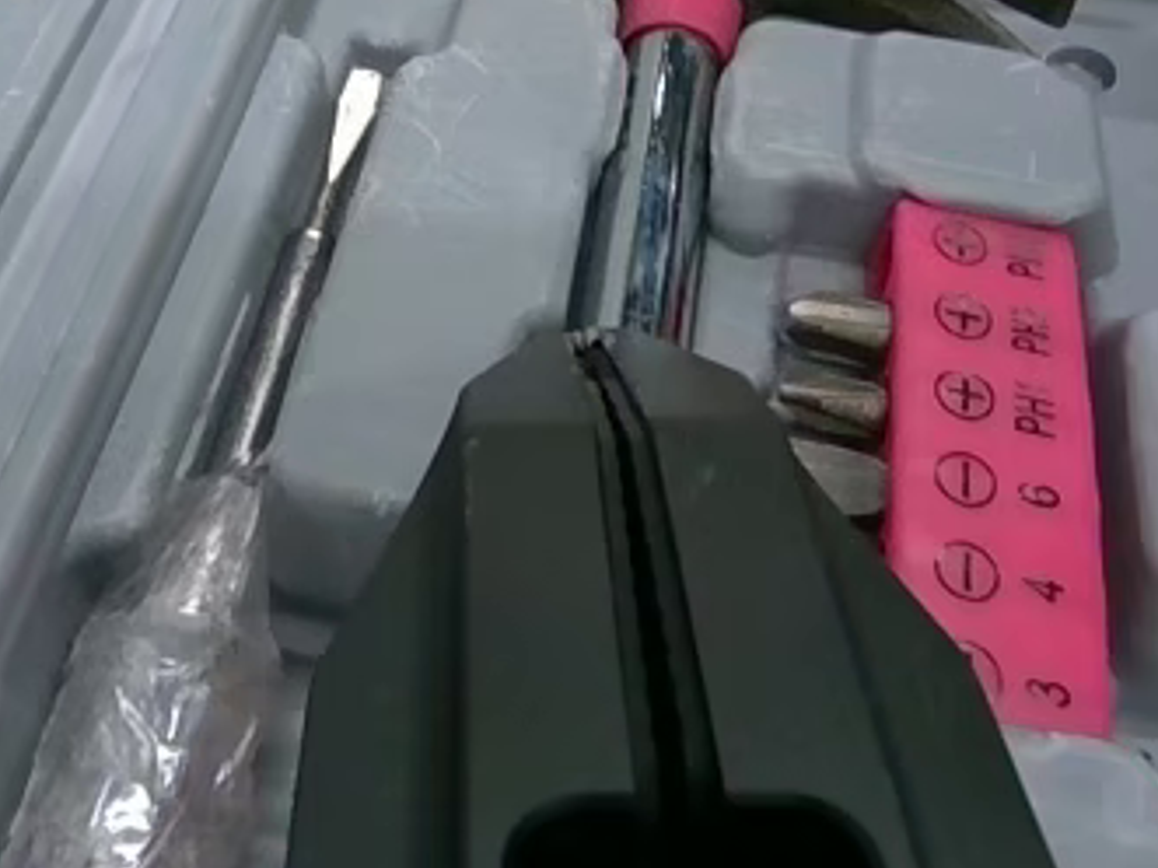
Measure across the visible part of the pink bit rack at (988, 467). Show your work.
Physical size ≈ 1.7 cm
Edge pixels: (891, 471), (1097, 464)
Size in pixels = √((1097 - 891)² + (471 - 464)²) = 206 px
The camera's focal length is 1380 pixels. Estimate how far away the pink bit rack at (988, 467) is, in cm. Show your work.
Distance = focal length · physical size / size in pixels = 1380 · 1.7 / 206 = 11.4 cm
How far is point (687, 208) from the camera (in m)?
0.127
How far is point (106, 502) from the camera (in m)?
0.106
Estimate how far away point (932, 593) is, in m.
0.102
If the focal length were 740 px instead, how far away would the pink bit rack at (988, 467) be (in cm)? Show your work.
Distance = focal length · physical size / size in pixels = 740 · 1.7 / 206 = 6.1 cm
